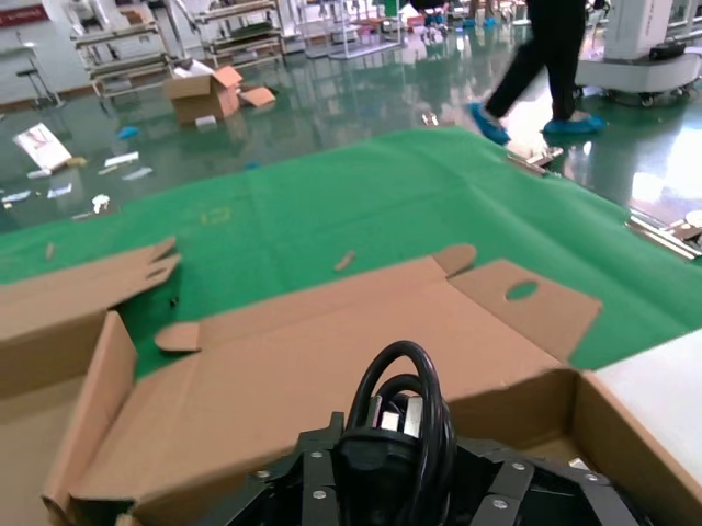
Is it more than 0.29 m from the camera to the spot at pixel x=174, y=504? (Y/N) N
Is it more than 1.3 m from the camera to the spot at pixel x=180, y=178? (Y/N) Y
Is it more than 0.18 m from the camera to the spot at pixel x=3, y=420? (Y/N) Y
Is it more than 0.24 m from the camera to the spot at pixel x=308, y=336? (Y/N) Y
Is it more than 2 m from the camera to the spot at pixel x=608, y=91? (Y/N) Y
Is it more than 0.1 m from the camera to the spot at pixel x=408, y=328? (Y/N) Y
